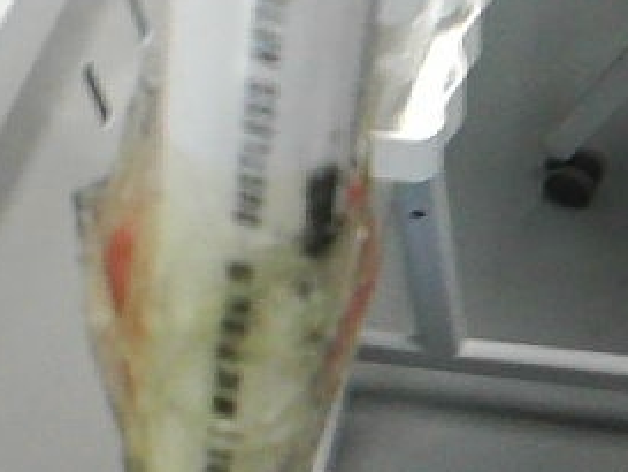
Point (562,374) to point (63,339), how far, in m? 0.729 meters.
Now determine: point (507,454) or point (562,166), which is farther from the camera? Point (562,166).
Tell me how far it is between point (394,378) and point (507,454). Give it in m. 0.127 meters.
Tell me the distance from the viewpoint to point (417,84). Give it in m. 0.495 meters.
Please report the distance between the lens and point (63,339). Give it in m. 0.344 meters.
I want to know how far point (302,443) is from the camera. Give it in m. 0.095 meters.
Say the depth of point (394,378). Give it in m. 1.079 meters.
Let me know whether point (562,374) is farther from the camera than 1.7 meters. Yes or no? No.
